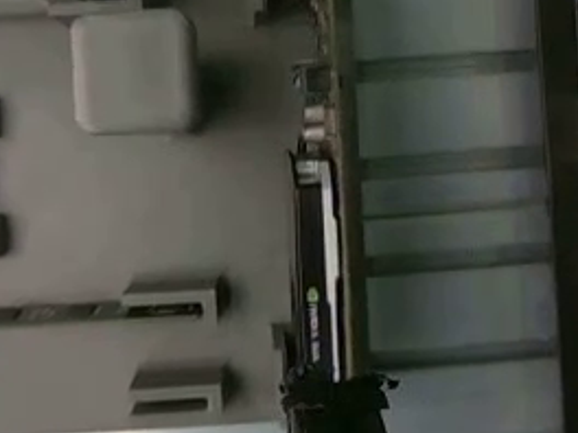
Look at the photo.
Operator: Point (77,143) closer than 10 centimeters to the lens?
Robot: no
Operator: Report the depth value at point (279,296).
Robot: 35.2 centimeters
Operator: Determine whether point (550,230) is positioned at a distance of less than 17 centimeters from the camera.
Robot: no
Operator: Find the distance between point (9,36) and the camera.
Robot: 33.7 centimeters
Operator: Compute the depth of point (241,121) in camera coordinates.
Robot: 34.4 centimeters
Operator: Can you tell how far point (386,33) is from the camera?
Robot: 34.6 centimeters
